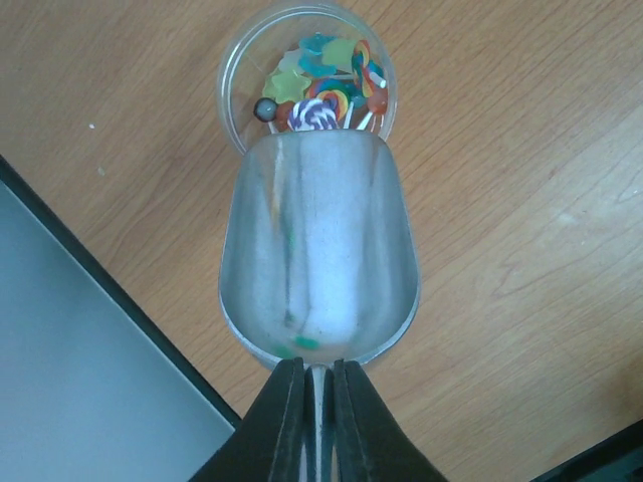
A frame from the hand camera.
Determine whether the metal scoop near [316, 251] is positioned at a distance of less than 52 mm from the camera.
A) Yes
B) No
B) No
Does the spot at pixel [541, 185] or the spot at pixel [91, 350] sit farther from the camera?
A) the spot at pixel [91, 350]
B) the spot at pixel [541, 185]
A) the spot at pixel [91, 350]
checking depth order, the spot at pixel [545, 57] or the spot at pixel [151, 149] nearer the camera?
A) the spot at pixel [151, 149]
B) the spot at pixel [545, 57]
B) the spot at pixel [545, 57]
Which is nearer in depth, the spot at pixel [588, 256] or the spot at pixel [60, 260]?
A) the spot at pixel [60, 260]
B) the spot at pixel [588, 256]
B) the spot at pixel [588, 256]
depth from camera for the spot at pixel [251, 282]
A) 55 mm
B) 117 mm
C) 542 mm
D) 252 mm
B) 117 mm
